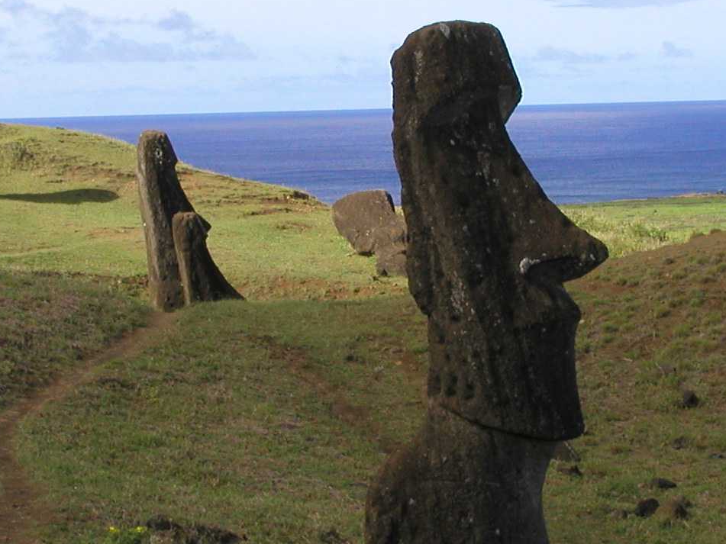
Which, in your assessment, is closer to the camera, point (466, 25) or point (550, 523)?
point (466, 25)

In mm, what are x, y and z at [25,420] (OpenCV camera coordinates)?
(-4166, 1840, 17443)

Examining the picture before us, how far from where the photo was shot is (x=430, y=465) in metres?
12.1

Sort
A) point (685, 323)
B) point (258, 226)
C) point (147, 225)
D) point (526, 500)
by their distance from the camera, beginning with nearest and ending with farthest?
point (526, 500), point (685, 323), point (147, 225), point (258, 226)

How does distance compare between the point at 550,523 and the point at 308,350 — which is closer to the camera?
the point at 550,523

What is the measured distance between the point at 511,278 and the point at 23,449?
6.77 m

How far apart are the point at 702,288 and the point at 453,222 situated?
1276 cm

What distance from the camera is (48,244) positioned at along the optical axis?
108 ft

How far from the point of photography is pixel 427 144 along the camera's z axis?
12.2 m

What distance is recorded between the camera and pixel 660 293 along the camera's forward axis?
24072 mm

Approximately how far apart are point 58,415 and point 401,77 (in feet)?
25.1

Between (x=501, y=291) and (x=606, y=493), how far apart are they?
6.36 m

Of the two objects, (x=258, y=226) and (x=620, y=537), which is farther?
(x=258, y=226)

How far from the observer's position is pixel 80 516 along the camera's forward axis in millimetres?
13034

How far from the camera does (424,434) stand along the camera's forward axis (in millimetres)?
12252

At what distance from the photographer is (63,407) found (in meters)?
18.3

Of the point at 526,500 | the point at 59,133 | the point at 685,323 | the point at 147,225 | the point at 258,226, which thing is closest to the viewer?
the point at 526,500

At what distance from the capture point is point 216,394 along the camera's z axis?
20258 mm

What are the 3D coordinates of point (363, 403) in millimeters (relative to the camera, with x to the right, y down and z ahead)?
(3, 1925, 21041)

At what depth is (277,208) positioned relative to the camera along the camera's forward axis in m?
39.2

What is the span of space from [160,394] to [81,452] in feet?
11.9

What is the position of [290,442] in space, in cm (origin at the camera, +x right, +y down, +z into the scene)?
(-94, 221, 1852)

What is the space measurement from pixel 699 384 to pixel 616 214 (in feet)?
138
